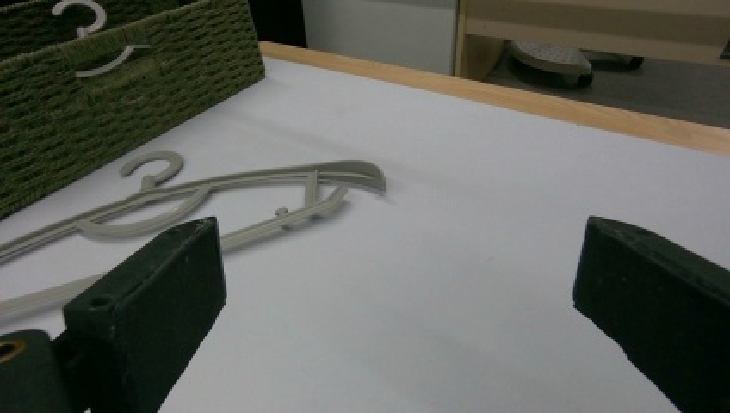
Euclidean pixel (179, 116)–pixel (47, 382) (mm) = 474
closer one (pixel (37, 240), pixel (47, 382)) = pixel (47, 382)
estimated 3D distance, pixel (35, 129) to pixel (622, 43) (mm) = 1459
